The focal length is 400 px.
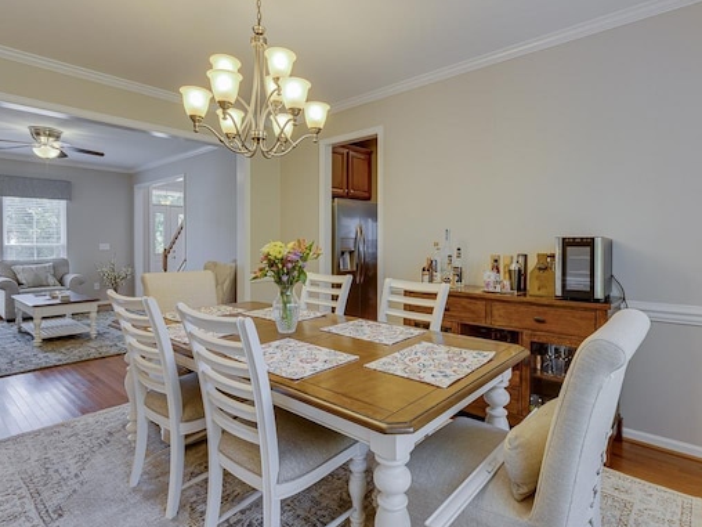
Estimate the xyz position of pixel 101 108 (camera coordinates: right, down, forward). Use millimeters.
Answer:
(-2079, -1290, 3269)

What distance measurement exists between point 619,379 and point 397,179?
262cm

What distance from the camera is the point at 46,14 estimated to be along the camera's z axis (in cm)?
237

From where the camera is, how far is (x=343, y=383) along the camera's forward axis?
138 centimetres

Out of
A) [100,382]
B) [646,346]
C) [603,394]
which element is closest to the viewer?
[603,394]

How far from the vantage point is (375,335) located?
2008 millimetres

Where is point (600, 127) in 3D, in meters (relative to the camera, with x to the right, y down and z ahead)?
(1.58, -0.86, 2.52)

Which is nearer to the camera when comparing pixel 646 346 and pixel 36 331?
pixel 646 346

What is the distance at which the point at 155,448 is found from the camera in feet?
7.88

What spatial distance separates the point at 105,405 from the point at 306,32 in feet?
10.1

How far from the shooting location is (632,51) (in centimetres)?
240

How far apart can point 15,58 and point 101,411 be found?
2656 millimetres

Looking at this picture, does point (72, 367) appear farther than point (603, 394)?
Yes

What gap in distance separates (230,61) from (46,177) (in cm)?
650

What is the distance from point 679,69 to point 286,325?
265 cm

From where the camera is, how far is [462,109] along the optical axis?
3.11 m

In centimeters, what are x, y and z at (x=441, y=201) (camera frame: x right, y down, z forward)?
(74, -51, 325)

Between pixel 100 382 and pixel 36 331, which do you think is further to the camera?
pixel 36 331

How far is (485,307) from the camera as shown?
2611mm

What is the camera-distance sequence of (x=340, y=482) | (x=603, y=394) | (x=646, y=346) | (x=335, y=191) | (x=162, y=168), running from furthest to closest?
(x=162, y=168)
(x=335, y=191)
(x=646, y=346)
(x=340, y=482)
(x=603, y=394)

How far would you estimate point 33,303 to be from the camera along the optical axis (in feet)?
15.6

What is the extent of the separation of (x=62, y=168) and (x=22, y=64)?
184 inches

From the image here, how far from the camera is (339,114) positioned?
3.97 m
